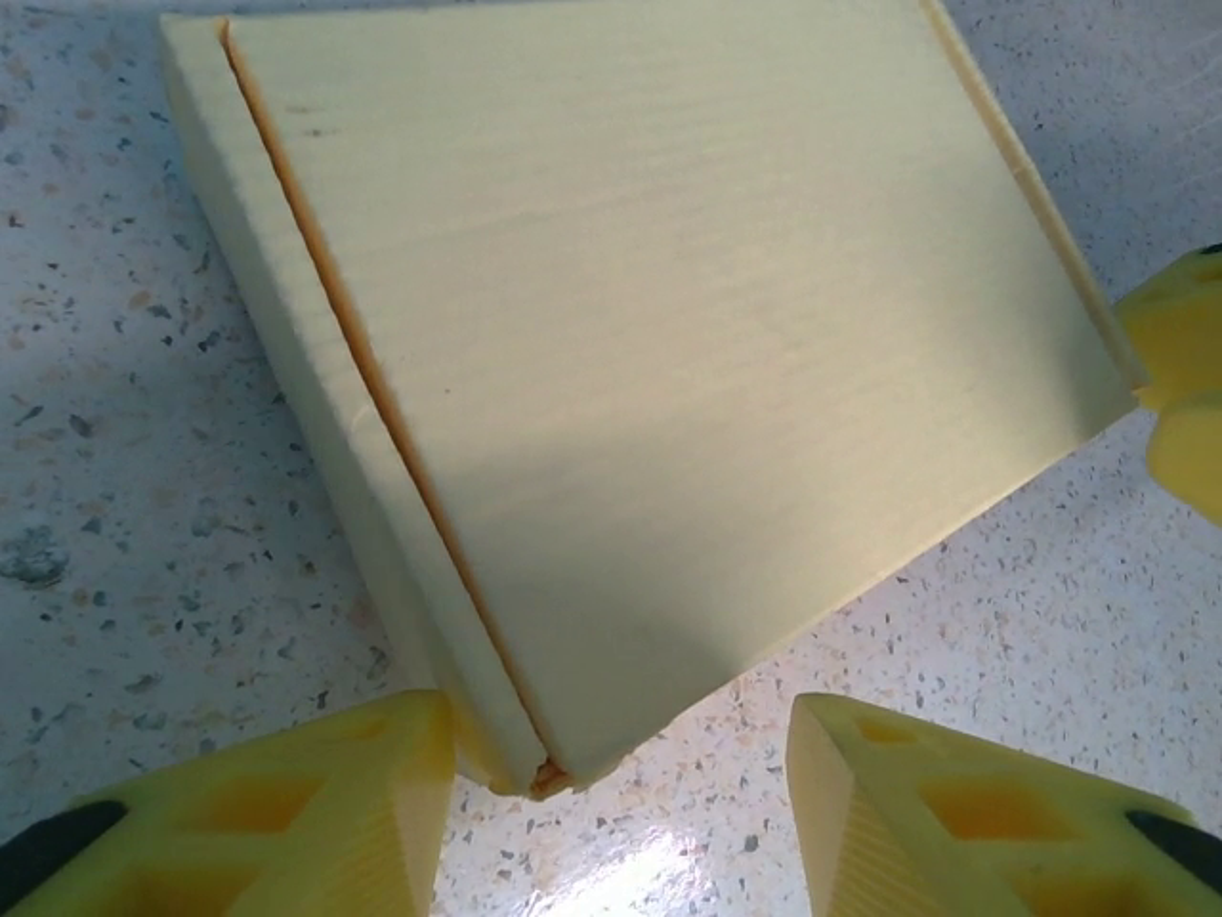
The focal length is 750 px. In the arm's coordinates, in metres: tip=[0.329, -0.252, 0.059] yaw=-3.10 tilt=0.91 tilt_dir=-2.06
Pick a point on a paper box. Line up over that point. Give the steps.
Paper box: pixel (650, 344)
Going straight down, the gripper lands at: (621, 730)
Gap right in the picture ≈ 0.002 m
Gap up in the picture ≈ 0.051 m
Picture right, in the arm's axes = (cos(yaw), sin(yaw)) = (cos(-3.10), sin(-3.10)) = (-0.999, -0.042)
Picture up, in the arm's axes = (-sin(yaw), cos(yaw)) = (0.042, -0.999)
Move = gap right * picture right + gap up * picture up = 0.002 * (-0.999, -0.042) + 0.051 * (0.042, -0.999) = (0.000, -0.051) m
Target = tip + move = (0.329, -0.252) + (0.000, -0.051) = (0.329, -0.303) m
Distance to move = sqrt(0.000^2 + (-0.051)^2) = 0.051 m
Lined up to begin with (within 0.02 m)? 0.051 >= 0.02, so no
